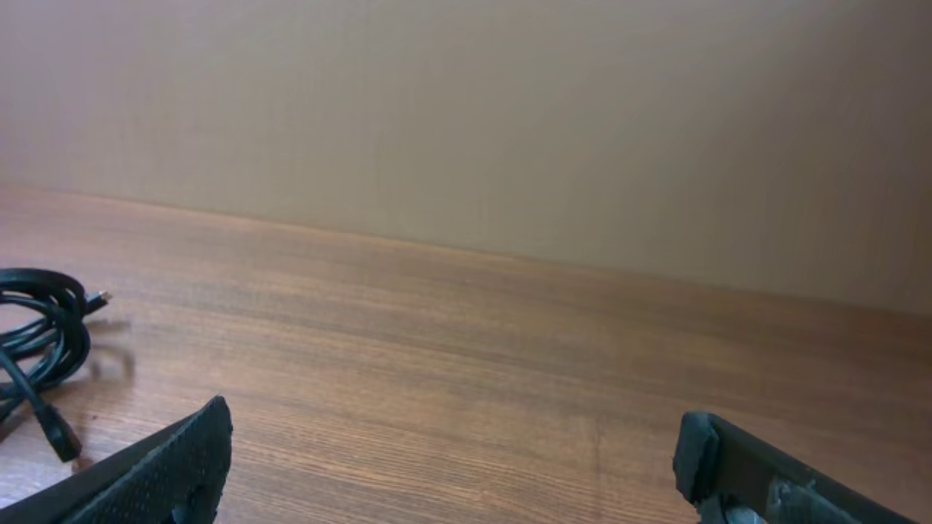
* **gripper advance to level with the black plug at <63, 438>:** 13.9 cm.
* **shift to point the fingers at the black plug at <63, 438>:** 24.2 cm to the left / 14.5 cm down.
